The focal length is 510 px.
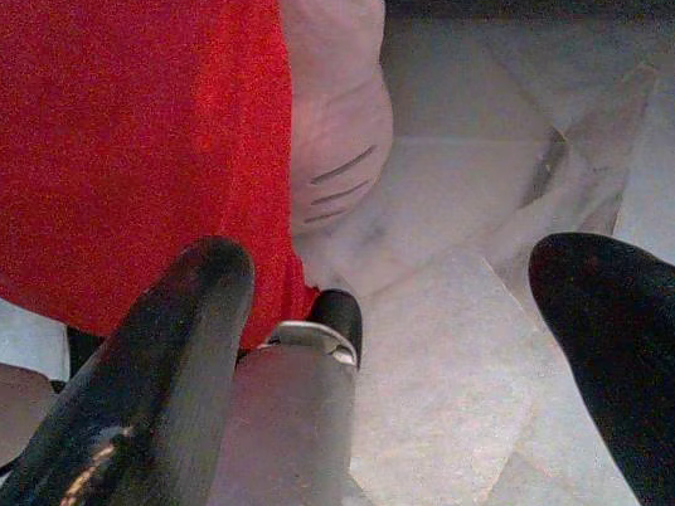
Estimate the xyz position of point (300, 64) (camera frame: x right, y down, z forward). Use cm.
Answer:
(-2.5, -12.3, 32.2)

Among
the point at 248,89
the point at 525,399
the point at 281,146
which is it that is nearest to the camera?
the point at 248,89

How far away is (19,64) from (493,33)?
544 mm

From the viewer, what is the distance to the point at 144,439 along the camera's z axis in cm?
5.6

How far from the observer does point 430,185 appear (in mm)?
610

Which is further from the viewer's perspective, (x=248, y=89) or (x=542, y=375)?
(x=542, y=375)

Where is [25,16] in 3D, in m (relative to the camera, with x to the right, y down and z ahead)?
(-0.129, -0.097, 0.200)

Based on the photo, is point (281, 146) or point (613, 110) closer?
point (281, 146)

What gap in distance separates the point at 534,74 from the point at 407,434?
1.498 feet

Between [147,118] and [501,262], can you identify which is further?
[501,262]

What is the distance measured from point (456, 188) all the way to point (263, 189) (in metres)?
0.350

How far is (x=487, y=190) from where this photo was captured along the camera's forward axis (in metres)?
0.606

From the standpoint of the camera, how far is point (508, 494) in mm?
587

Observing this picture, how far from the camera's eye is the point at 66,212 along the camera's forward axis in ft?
1.016

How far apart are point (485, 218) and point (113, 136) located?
18.10 inches

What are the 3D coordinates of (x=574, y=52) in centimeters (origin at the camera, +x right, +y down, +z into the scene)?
(28.7, -24.3, 60.1)

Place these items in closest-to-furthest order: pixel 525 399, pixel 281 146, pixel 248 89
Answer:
pixel 248 89 < pixel 281 146 < pixel 525 399

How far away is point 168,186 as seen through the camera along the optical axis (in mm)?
274

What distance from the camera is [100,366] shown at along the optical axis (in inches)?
2.45

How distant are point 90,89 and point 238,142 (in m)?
0.074

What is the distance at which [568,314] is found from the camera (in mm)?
90

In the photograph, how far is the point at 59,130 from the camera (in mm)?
250

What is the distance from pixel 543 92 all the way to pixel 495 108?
6.1 cm
